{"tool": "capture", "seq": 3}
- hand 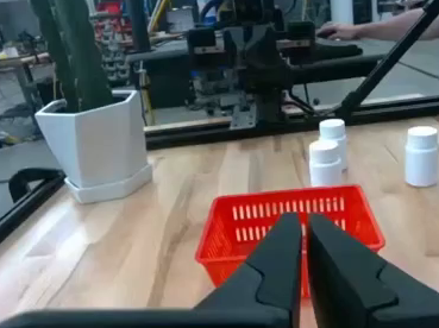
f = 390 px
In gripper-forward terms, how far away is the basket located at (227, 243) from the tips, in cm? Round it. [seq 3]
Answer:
Along the tool axis, the basket located at (227, 243) sits beyond the tool tip by 25 cm.
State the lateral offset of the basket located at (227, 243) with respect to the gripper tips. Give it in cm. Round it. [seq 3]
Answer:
The TCP must translate sideways to align with the basket located at (227, 243), by 5 cm to the left.
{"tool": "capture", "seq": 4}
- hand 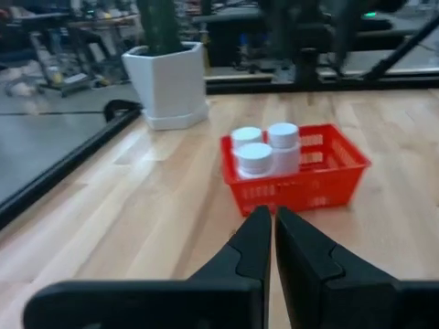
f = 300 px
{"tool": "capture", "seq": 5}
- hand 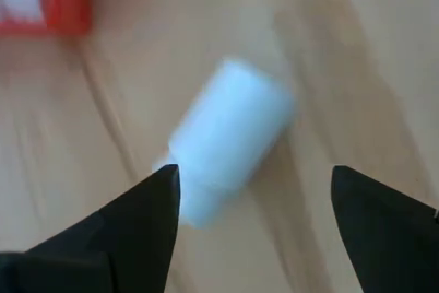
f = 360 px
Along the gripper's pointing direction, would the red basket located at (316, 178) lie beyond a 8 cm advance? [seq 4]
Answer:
Yes.
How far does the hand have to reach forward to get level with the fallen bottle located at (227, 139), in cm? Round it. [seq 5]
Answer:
Looking down the gripper's axis, the fingertips are behind the fallen bottle located at (227, 139) by 5 cm.
